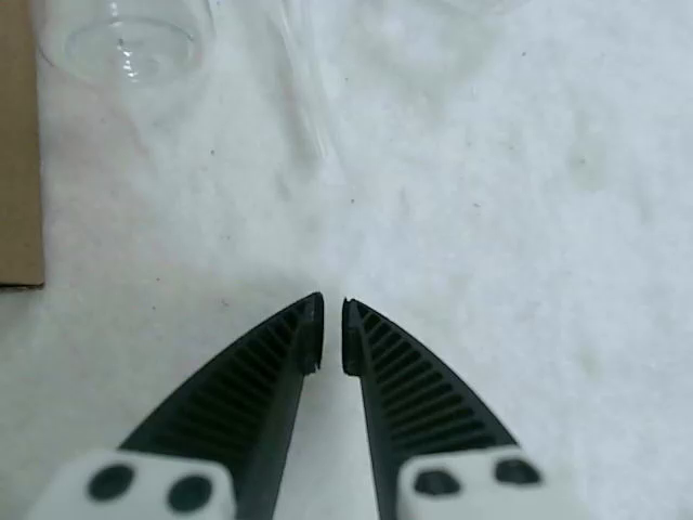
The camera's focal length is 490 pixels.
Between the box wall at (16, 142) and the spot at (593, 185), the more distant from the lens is the spot at (593, 185).
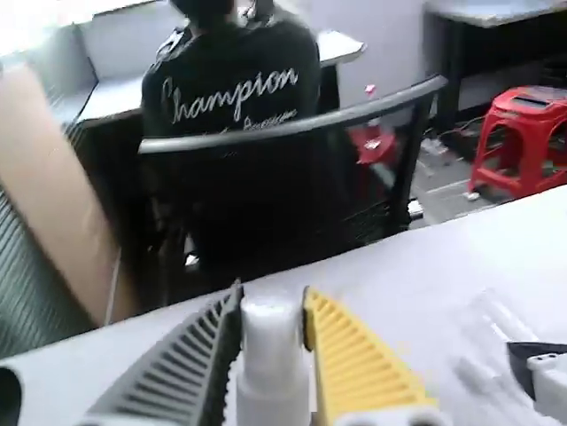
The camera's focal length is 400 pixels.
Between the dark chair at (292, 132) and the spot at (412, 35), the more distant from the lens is the spot at (412, 35).
